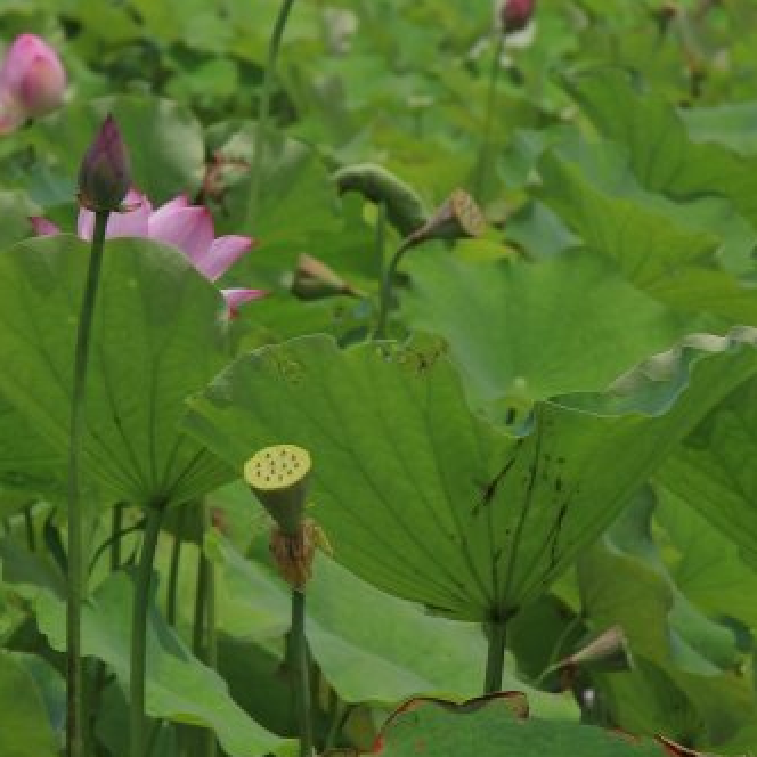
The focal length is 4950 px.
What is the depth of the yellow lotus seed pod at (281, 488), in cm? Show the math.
Edge pixels: (284, 443), (284, 532)
Actual span ≈ 5.2 cm
Apparent span = 532 − 443 = 89 px
Depth = focal length × actual span / apparent span = 4950 × 5.2 / 89 = 289.2 cm
